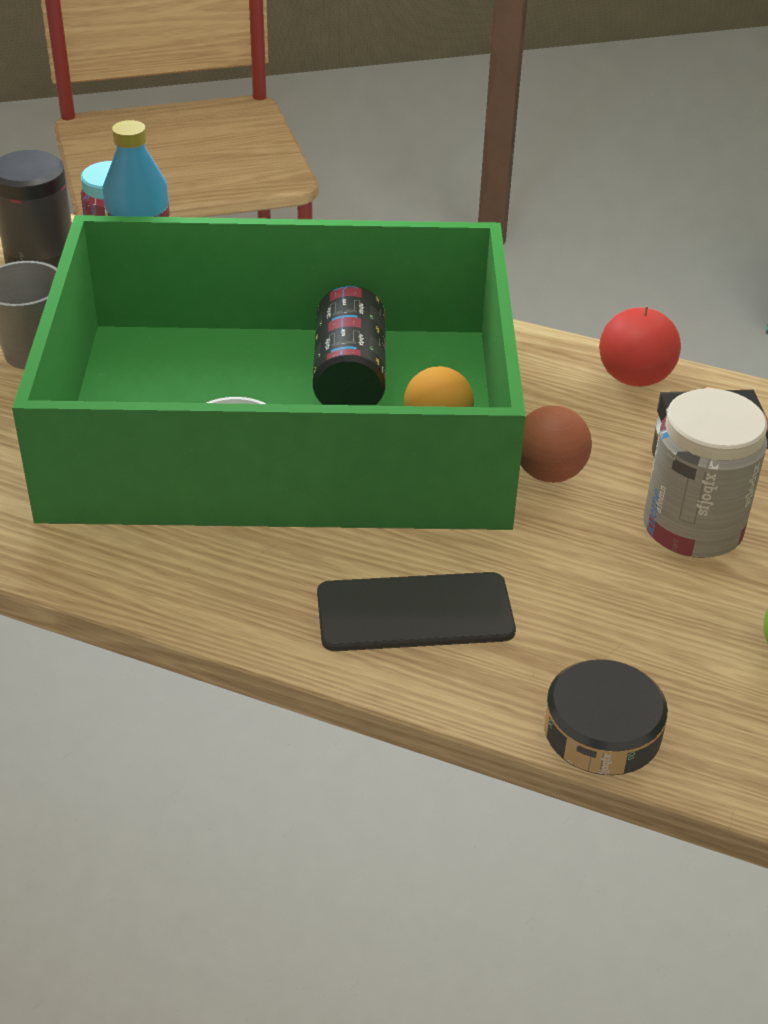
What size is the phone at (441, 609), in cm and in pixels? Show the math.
Physical span ≈ 14.9 cm
Opposite edges: (319, 616), (510, 606)
Apparent span = √((510 - 319)² + (616 - 606)²) = 191 px
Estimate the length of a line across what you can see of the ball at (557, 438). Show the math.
Physical span ≈ 6.4 cm
Opposite edges: (553, 482), (561, 406)
Apparent span = √((561 - 553)² + (482 - 406)²) = 76 px
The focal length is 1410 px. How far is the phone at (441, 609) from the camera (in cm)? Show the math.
Depth = focal length × physical span / apparent span = 1410 × 14.9 / 191 = 110.0 cm
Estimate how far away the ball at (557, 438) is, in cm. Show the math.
Depth = focal length × physical span / apparent span = 1410 × 6.4 / 76 = 118.7 cm
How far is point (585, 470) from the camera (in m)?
1.240
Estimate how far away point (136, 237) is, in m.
1.323
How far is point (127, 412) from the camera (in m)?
1.096
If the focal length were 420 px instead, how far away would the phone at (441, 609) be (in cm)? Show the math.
Depth = focal length × physical span / apparent span = 420 × 14.9 / 191 = 32.8 cm
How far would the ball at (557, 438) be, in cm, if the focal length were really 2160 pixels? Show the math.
Depth = focal length × physical span / apparent span = 2160 × 6.4 / 76 = 181.9 cm
